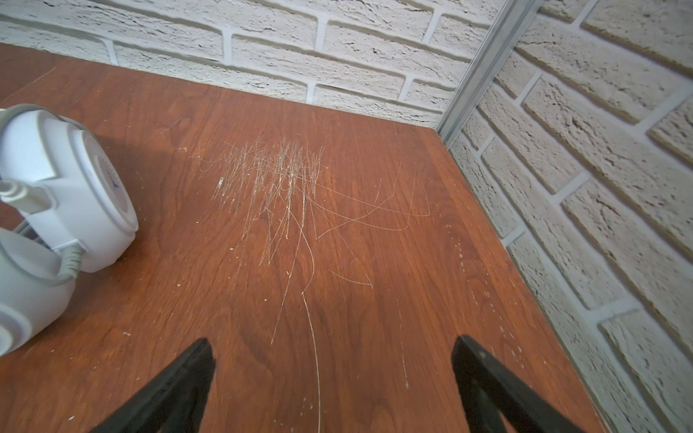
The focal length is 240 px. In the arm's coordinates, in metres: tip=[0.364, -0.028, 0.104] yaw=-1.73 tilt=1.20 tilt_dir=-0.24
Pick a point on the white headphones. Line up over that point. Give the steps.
White headphones: pixel (61, 184)
Going straight down, the gripper lands at: (302, 390)
Offset right in the image ≈ -0.145 m
Offset up in the image ≈ 0.074 m
Image right, in the arm's axes = (cos(yaw), sin(yaw)) = (cos(-1.73), sin(-1.73)) = (-0.159, -0.987)
Image up, in the arm's axes = (-sin(yaw), cos(yaw)) = (0.987, -0.159)
Move = offset right × image right + offset up × image up = -0.145 × (-0.159, -0.987) + 0.074 × (0.987, -0.159) = (0.096, 0.131) m
Goal = tip + move = (0.364, -0.028) + (0.096, 0.131) = (0.460, 0.103) m
Length of the move = √(0.096² + 0.131²) = 0.162 m
Lined up before moving (within 0.02 m)? 0.162 ≥ 0.02, so no
